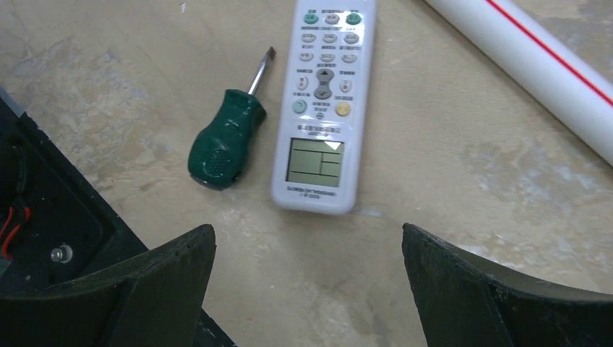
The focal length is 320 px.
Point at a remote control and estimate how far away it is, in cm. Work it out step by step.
Location: (316, 170)
Endpoints: (282, 99), (365, 108)
Span in the image = √((365 − 282)² + (108 − 99)²) = 83 px
True span ≈ 4.8 cm
Distance = focal length × true span ÷ span in the image = 320 × 4.8 ÷ 83 = 18.5 cm
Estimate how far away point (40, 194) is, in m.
0.230
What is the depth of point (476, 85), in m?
0.182
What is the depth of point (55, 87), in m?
0.242
